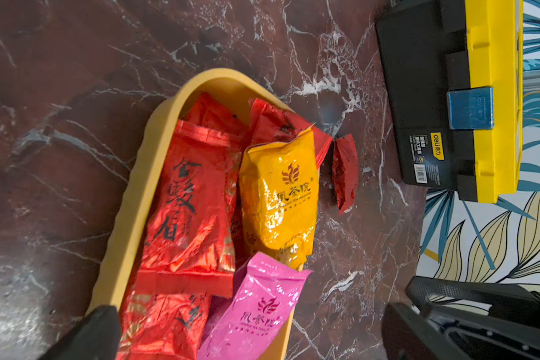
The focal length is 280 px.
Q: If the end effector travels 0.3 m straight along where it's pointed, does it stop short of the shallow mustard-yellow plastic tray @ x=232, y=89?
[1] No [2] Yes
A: 1
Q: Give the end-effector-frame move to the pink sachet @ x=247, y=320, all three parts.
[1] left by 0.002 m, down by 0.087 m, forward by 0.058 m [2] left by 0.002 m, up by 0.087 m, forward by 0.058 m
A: 1
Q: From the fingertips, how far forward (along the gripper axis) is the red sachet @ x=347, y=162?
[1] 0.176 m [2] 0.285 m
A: 2
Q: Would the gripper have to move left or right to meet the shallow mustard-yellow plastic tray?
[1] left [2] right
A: 1
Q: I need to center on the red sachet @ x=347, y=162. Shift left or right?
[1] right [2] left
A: 1
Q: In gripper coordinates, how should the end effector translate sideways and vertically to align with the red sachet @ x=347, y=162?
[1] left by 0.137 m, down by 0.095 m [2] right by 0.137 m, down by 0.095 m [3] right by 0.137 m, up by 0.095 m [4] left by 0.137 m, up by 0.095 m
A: 2
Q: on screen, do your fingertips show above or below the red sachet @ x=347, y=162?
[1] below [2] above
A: 1
